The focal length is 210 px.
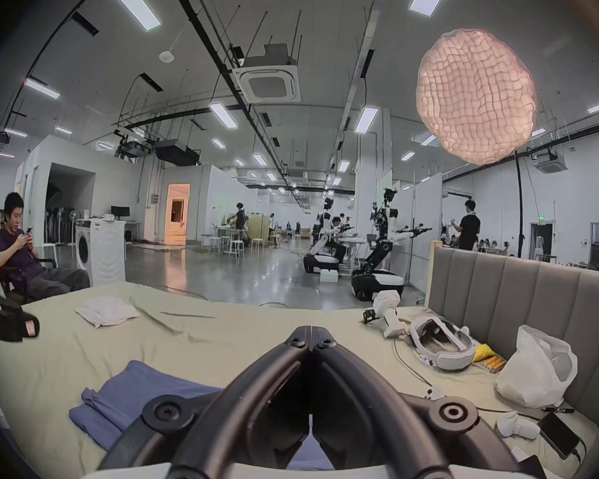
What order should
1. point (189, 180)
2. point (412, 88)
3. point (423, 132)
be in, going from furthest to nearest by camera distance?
point (189, 180) → point (423, 132) → point (412, 88)

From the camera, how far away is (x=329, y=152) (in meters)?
7.391

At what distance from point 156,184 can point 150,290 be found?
7.211 meters

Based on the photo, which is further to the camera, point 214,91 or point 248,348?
point 214,91

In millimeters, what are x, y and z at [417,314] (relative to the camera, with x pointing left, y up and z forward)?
(-594, -386, 888)

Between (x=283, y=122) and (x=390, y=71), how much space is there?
13.063ft

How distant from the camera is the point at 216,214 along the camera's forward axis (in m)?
6.961

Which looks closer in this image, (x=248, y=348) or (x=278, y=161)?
(x=248, y=348)

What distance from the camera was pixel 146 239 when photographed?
595.0 cm

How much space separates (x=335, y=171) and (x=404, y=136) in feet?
9.150

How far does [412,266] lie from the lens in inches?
123.24

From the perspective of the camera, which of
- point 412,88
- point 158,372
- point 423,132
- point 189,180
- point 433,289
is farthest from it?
point 189,180

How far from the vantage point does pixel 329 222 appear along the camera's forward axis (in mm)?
4034

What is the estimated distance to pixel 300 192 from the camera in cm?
712.7

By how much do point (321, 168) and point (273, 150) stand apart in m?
1.931

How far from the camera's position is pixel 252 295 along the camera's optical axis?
8.286 feet

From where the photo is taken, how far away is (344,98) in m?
4.865

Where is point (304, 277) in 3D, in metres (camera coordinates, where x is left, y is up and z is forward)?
(-0.094, -0.685, 3.659)

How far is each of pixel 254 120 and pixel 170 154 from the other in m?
3.161

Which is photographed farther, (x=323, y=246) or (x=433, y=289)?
(x=323, y=246)

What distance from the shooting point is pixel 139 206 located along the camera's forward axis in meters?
5.845

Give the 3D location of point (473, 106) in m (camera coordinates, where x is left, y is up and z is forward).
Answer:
(-0.960, 0.753, 0.714)

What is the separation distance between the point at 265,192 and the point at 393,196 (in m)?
5.306
